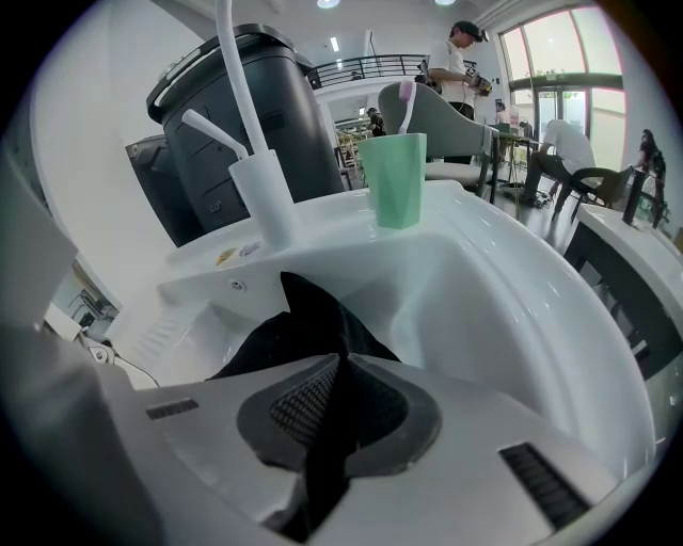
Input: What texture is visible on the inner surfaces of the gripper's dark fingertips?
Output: They have a mesh-like, textured pattern.
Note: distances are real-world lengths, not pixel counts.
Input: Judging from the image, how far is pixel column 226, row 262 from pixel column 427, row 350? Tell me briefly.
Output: I get 12.1 in.
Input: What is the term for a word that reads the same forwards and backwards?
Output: A palindrome
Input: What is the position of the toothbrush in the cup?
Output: Standing upright, leaning slightly
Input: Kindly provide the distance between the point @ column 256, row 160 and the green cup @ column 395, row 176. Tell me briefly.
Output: Approximately 5.4 in.
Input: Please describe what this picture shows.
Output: A wide-angle view from a gripper shows a glossy white sink with dark fabric in it and a green cup on its rim, while people, chairs and large windows appear in the room behind.
